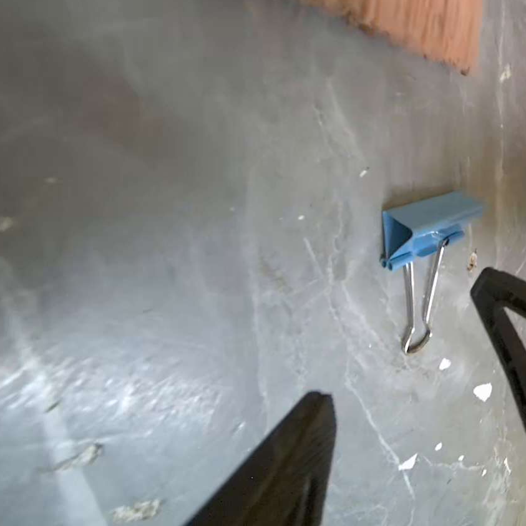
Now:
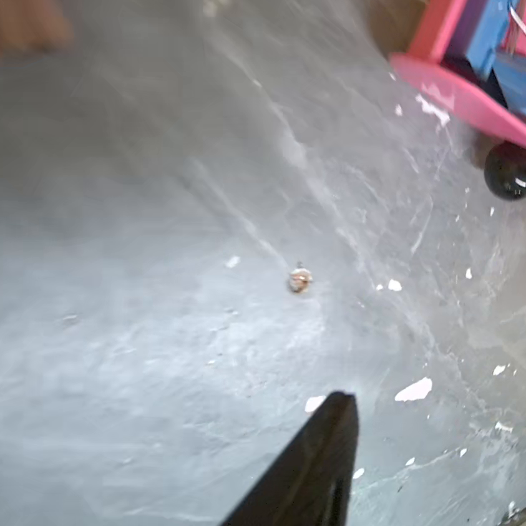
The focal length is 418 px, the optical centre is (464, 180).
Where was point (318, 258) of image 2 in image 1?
[481, 251]
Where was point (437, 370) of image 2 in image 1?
[496, 381]
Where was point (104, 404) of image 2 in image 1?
[379, 296]
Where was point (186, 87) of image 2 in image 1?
[479, 115]
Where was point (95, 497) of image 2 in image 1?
[348, 365]
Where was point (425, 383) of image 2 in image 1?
[488, 388]
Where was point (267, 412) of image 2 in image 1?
[425, 354]
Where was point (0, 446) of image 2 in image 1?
[340, 295]
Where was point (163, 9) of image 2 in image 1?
[487, 71]
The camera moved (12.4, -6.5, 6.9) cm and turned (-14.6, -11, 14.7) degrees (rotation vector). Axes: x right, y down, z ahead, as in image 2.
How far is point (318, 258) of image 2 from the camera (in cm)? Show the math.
In image 1: (481, 251)
Lens distortion: small, but non-square pixels can throw off triangulation
Depth by eye ≈ 18.0 cm
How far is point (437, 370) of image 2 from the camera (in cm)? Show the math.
In image 1: (496, 381)
Lens distortion: small, but non-square pixels can throw off triangulation
Depth by eye ≈ 24.8 cm
